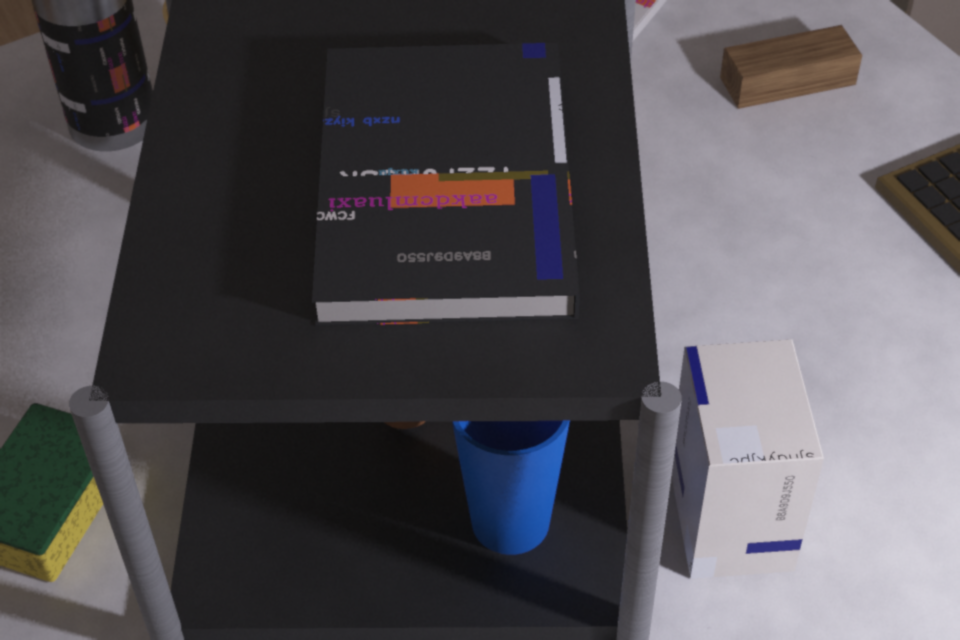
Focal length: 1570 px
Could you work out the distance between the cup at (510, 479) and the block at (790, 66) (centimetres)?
48.5 cm

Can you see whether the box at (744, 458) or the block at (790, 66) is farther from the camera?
the block

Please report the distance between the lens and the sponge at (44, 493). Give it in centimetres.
93.6 cm

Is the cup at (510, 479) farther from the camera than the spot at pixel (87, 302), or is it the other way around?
the spot at pixel (87, 302)

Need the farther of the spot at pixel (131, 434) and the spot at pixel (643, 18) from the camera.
the spot at pixel (643, 18)

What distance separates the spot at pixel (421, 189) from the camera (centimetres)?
79.8 cm

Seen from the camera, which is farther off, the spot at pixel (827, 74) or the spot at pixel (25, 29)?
the spot at pixel (25, 29)

